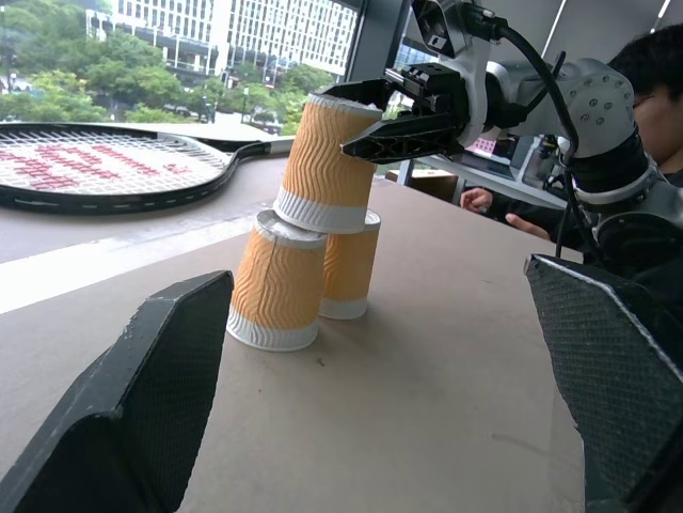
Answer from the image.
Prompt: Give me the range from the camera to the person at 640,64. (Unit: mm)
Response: 828 millimetres.

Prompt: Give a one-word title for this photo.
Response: Stacking

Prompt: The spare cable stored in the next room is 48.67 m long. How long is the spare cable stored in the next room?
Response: 48.67 m

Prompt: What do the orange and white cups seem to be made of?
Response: They seem to be made of paper, with a wavy ridged sleeve.

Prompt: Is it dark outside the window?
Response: No, it's daylight.

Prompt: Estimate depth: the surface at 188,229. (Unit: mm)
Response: 421 millimetres.

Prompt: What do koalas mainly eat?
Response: Koalas mainly eat eucalyptus leaves.

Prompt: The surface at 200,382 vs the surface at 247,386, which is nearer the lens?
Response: The surface at 200,382.

